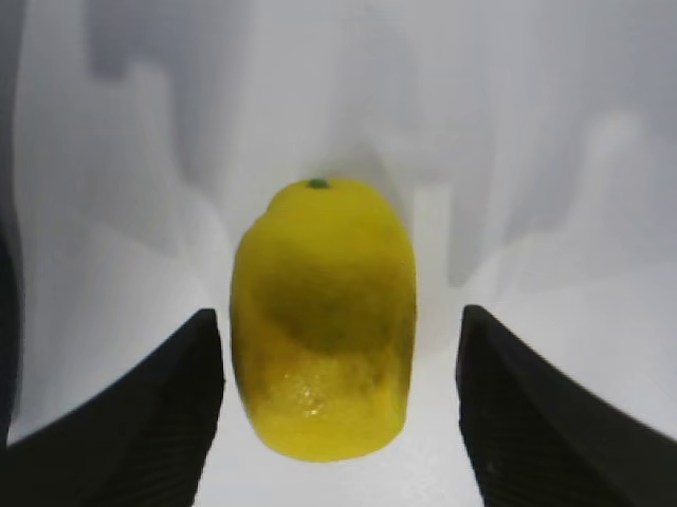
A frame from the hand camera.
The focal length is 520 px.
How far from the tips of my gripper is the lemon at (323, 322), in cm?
1.0 cm

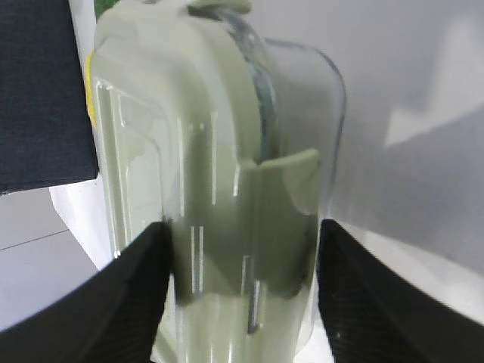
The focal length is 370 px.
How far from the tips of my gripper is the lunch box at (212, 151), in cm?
4.2 cm

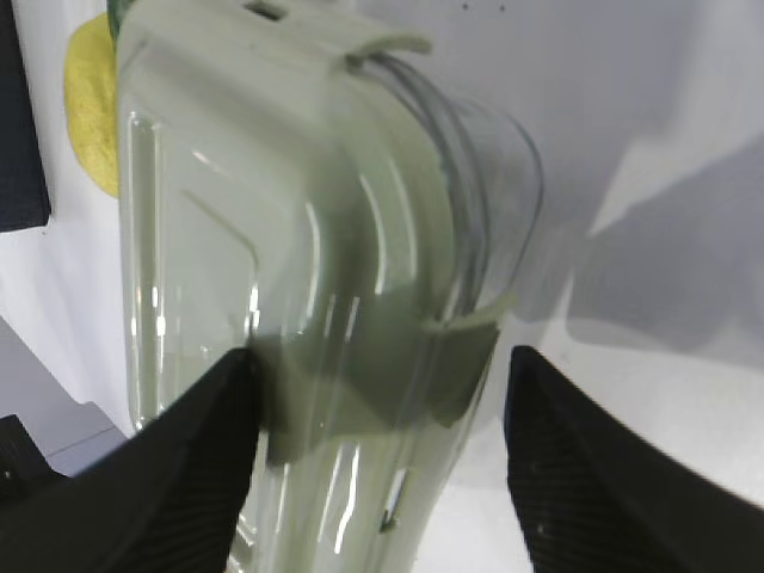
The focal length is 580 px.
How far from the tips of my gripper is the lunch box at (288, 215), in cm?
4.5 cm

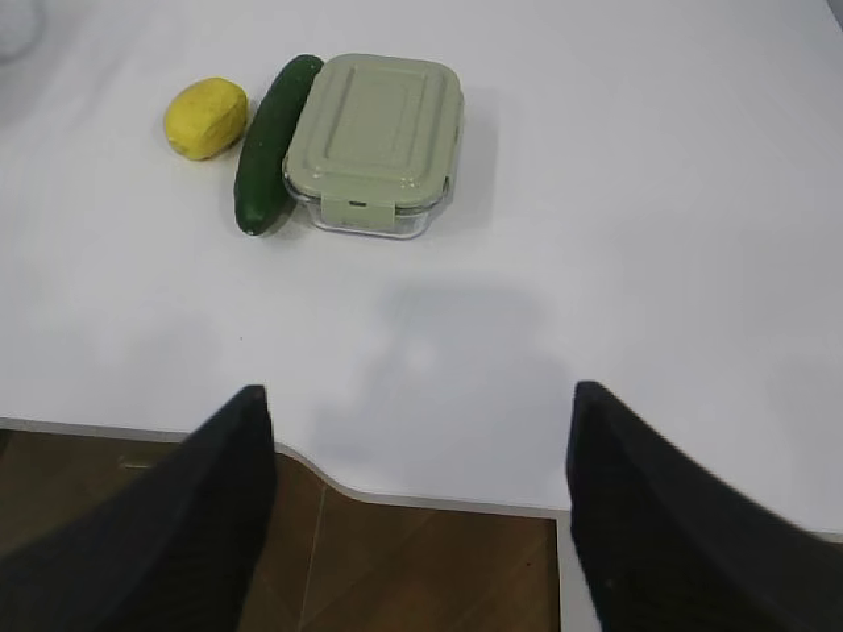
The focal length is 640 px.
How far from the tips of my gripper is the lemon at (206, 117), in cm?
39.4 cm

